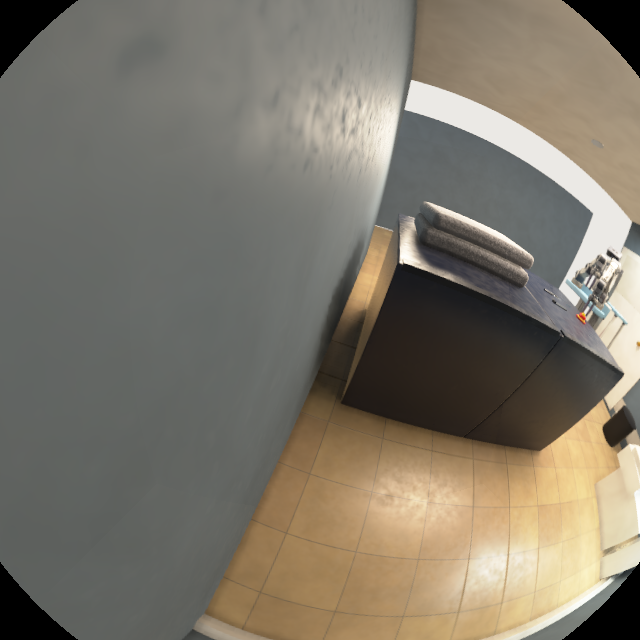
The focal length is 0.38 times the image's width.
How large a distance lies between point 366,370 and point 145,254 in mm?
1139

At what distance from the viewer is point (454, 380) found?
1.028m

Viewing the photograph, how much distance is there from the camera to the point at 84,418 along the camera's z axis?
7.8 cm

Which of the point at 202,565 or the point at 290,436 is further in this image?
the point at 290,436

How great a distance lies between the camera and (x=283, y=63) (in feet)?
0.392

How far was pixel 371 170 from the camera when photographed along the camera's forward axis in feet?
2.920

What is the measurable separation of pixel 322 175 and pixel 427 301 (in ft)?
2.231

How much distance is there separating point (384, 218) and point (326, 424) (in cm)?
456.8

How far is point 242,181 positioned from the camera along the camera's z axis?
6.39 inches

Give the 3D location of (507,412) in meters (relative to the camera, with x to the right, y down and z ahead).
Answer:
(1.089, 0.537, 1.036)

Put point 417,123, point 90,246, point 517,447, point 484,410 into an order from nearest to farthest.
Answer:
point 90,246 → point 484,410 → point 517,447 → point 417,123

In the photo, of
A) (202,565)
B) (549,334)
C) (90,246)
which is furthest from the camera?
(549,334)

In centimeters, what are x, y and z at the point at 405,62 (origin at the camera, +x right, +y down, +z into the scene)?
(52.8, -159.0, 80.7)

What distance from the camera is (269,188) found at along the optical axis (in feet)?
0.677

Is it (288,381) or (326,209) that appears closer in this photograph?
(326,209)

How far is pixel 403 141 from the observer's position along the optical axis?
3.618 metres

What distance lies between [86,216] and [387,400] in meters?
1.361

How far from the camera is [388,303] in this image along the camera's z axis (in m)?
0.918

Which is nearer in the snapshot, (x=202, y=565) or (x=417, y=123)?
(x=202, y=565)

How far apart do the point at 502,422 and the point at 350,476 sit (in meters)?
0.977

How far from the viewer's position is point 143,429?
0.430 ft

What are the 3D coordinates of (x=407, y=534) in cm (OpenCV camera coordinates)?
(42.7, 104.6, 79.5)

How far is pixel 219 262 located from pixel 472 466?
168.6cm
